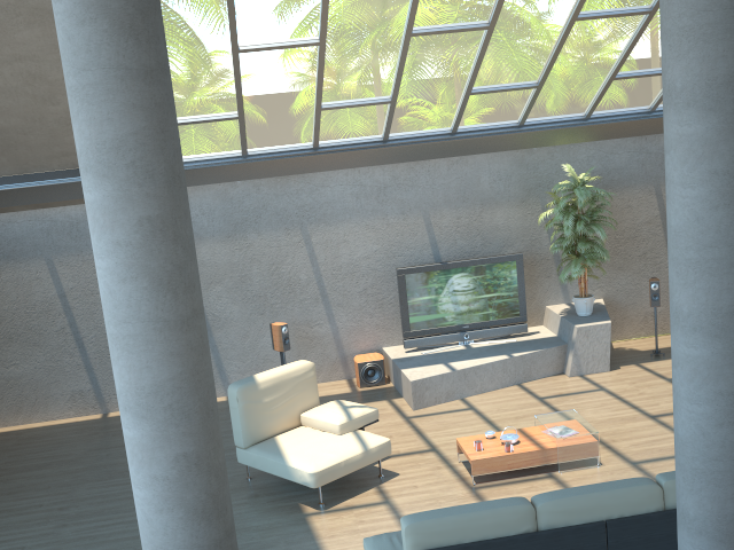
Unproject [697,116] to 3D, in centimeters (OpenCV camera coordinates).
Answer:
(130, -62, 401)

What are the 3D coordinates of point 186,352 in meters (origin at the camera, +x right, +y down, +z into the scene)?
(-0.69, 0.29, 3.87)

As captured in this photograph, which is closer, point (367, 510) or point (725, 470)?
point (725, 470)

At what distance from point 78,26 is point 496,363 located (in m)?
8.72

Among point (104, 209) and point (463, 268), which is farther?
point (463, 268)

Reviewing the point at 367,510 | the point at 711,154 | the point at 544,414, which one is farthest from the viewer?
the point at 544,414

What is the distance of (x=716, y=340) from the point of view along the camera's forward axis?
13.6ft

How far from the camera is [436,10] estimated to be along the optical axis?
8810mm

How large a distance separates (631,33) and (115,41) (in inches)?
282

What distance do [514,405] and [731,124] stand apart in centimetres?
752

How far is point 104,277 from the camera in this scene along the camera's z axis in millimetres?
3813

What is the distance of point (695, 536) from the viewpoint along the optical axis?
4395 millimetres

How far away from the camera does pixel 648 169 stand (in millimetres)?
12892

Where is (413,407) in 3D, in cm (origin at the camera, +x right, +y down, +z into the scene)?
(52, 149, 1136)

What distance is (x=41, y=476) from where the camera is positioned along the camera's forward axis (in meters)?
10.6

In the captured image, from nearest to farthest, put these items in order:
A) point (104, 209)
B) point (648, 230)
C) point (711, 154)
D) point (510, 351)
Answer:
point (104, 209), point (711, 154), point (510, 351), point (648, 230)

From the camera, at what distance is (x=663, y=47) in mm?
4101

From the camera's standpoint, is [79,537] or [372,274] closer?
[79,537]

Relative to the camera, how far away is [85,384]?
487 inches

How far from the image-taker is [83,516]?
941 centimetres

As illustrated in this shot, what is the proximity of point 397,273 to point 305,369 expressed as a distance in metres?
2.64

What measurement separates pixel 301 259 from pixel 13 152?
367cm

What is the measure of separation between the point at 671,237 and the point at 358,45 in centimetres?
545
